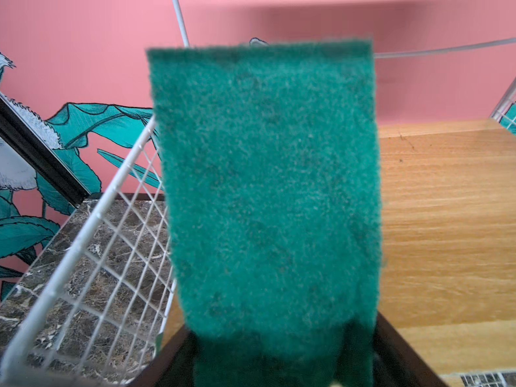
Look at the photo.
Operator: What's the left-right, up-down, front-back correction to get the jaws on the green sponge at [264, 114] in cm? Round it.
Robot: 0 to the left, 8 up and 0 forward
